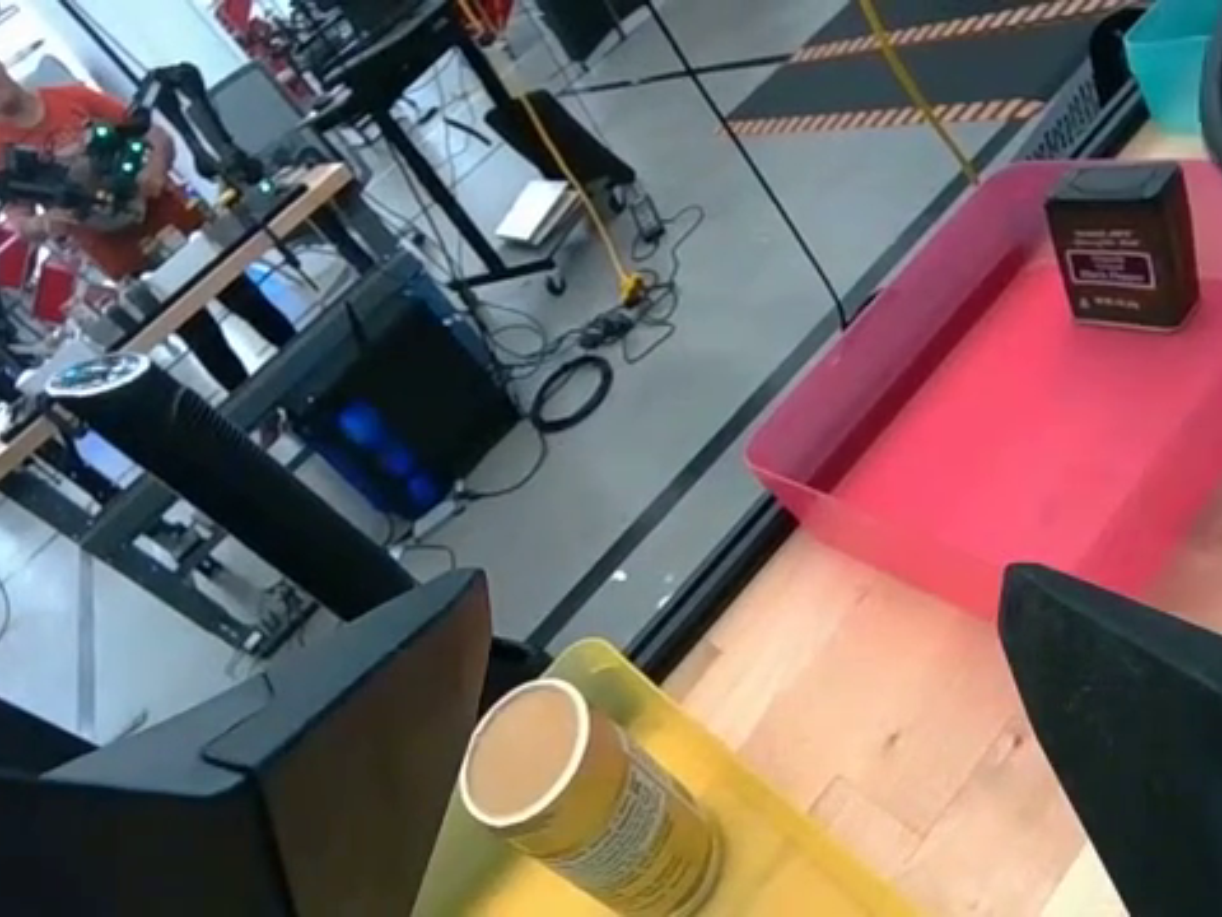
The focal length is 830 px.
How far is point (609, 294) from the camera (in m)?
2.887
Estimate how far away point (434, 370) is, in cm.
241.6
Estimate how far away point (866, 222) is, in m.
2.355
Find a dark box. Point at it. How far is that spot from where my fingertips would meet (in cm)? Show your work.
Where the fingertips would meet: pixel (735, 611), depth ≈ 11.0 cm
Dark box: pixel (1121, 248), depth ≈ 41.1 cm
Forward = object depth - fingertip depth = 41.1 - 11.0 = 30.1 cm
Right of the fingertips ≈ 22.2 cm
Down from the fingertips ≈ -12.9 cm
Distance = √(forward² + right² + down²) = √(30.1² + 22.2² + (-12.9)²) = 39.6 cm
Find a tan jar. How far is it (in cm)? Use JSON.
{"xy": [576, 790], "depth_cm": 28.5}
